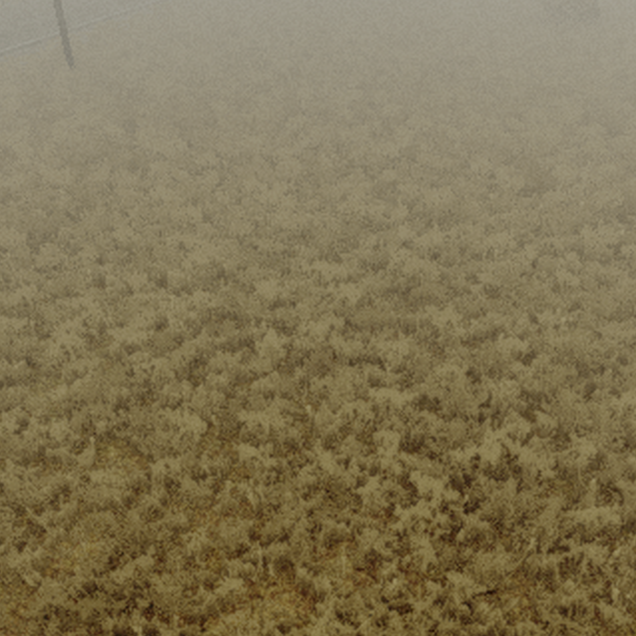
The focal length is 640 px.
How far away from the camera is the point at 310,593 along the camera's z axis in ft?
22.0

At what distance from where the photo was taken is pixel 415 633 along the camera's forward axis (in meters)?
5.80

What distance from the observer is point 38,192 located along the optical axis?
15284 mm

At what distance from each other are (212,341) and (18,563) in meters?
4.78

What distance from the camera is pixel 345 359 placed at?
10.3 metres

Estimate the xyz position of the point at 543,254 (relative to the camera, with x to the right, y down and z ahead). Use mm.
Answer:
(4671, -1230, 13479)

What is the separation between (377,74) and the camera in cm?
2567

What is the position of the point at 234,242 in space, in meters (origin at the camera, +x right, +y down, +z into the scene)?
(-1.65, -1.41, 13.17)

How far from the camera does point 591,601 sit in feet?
21.6

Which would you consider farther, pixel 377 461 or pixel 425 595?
pixel 377 461

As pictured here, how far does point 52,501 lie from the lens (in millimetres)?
7894

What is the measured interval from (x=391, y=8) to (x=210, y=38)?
11945 mm

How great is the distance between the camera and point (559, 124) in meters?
20.9

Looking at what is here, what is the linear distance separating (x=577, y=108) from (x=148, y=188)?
13.6 metres

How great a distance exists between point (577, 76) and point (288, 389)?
22617mm

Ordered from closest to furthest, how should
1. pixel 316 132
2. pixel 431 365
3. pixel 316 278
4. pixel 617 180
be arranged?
1. pixel 431 365
2. pixel 316 278
3. pixel 617 180
4. pixel 316 132

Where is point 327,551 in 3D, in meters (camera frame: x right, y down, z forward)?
(0.12, 2.77, 7.21)

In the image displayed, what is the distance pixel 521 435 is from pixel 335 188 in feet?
29.8

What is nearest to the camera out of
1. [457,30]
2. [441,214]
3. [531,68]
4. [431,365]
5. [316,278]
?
[431,365]

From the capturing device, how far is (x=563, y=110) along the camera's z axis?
2163cm

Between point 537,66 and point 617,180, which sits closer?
point 617,180

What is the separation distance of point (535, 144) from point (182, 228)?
11003 mm

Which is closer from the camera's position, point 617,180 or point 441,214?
point 441,214
